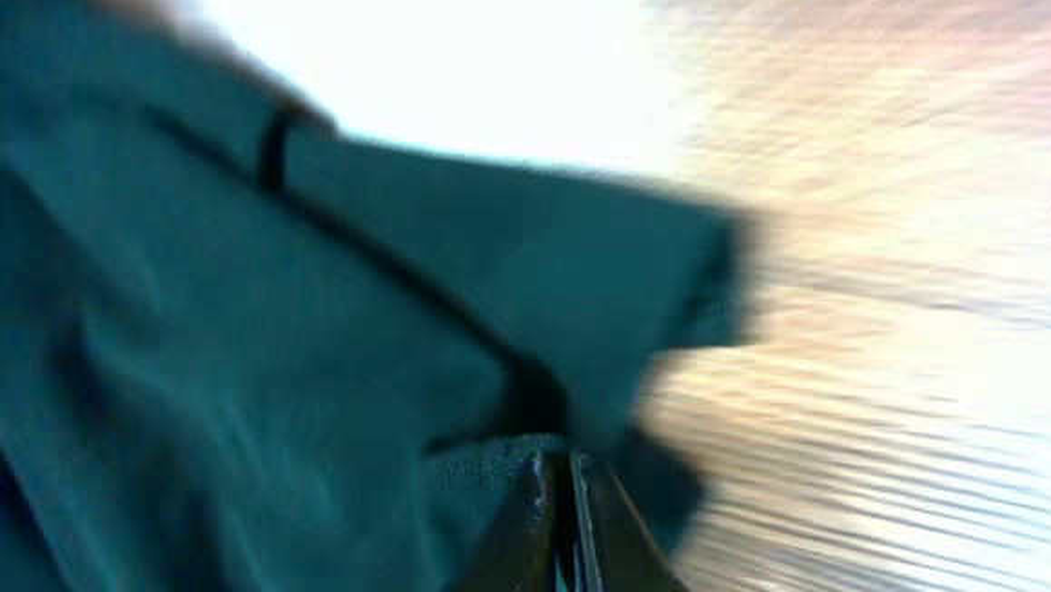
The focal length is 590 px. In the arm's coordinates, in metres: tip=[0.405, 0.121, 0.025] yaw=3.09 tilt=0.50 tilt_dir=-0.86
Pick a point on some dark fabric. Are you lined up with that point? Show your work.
Dark fabric: at (316, 327)
Where the gripper would land: (629, 416)
Error right in the picture ≈ -0.084 m
Error up in the picture ≈ 0.014 m
Picture right, in the arm's axes = (cos(yaw), sin(yaw)) = (cos(3.09), sin(3.09)) = (-0.999, 0.052)
Picture up, in the arm's axes = (-sin(yaw), cos(yaw)) = (-0.052, -0.999)
Move = error right · picture right + error up · picture up = -0.084 · (-0.999, 0.052) + 0.014 · (-0.052, -0.999) = (0.083, -0.018) m
Target = tip + move = (0.405, 0.121) + (0.083, -0.018) = (0.488, 0.103) m
Distance to move = √(0.083² + (-0.018)²) = 0.085 m
Lined up (within 0.02 m)? 0.085 ≥ 0.02, so no
